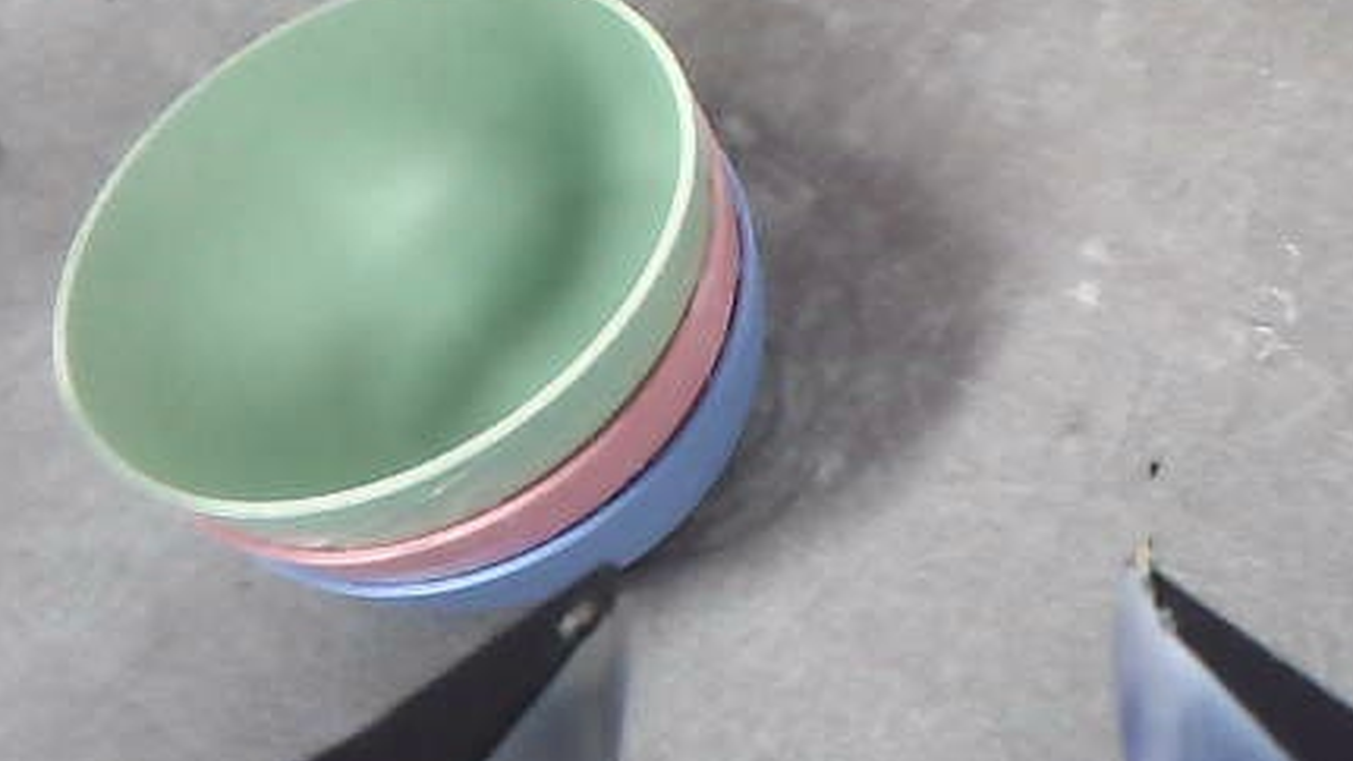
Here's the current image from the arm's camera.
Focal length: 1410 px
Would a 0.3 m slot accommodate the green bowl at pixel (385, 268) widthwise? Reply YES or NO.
YES
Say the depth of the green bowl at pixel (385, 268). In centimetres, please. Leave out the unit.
40.1
